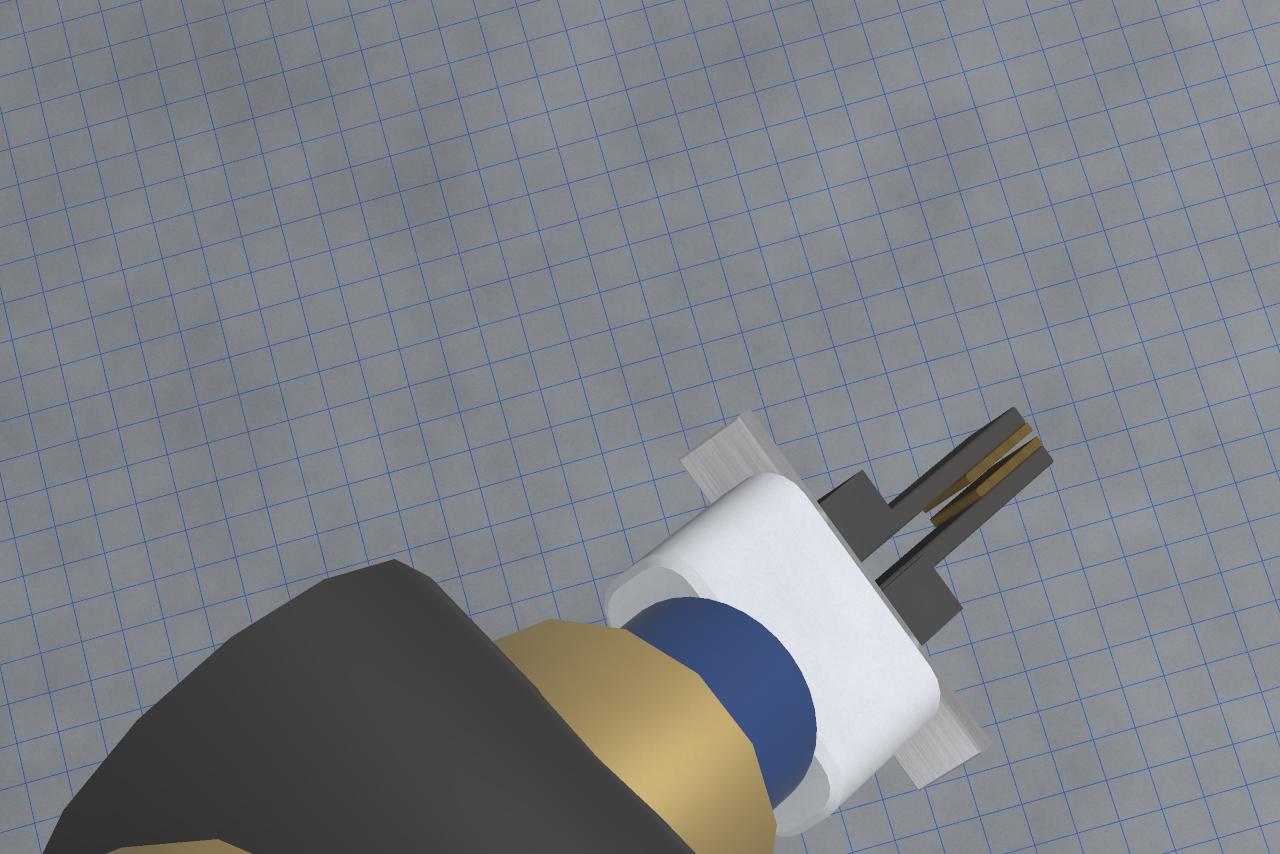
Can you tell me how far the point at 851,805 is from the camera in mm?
1326

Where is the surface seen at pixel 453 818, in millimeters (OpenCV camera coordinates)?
(-33, 69, 732)

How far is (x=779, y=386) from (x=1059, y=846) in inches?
7.16

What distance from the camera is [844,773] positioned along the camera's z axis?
2.824ft

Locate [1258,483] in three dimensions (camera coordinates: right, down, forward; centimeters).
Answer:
(20.2, 1.8, 135.3)

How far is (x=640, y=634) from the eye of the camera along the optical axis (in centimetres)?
84.0

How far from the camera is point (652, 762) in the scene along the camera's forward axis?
783 mm

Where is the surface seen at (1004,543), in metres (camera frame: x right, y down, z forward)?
(0.119, 0.038, 1.353)

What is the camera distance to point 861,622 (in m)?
0.888

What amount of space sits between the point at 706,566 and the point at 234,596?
529 mm

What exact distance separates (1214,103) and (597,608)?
0.893ft

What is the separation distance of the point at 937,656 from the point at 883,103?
198 millimetres

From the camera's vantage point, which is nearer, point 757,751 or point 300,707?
point 300,707

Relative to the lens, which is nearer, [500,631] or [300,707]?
[300,707]

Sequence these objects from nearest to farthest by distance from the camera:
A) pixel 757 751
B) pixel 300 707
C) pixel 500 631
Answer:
pixel 300 707 → pixel 757 751 → pixel 500 631

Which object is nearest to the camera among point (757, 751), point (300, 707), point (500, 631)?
point (300, 707)

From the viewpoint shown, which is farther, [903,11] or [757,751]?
[903,11]

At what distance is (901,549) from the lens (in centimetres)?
135.5

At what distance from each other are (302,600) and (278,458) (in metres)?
0.636

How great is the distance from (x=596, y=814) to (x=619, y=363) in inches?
25.48

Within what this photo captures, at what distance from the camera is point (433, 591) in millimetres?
781

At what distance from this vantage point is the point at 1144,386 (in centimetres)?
136.8

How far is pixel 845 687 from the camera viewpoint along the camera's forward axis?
0.873 meters
